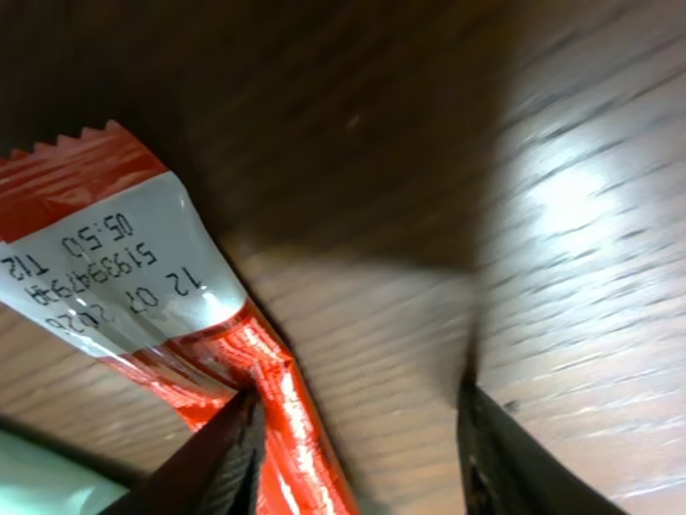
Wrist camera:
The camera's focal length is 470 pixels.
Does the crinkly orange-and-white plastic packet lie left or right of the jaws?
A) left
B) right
A)
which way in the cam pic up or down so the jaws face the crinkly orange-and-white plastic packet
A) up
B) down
A)
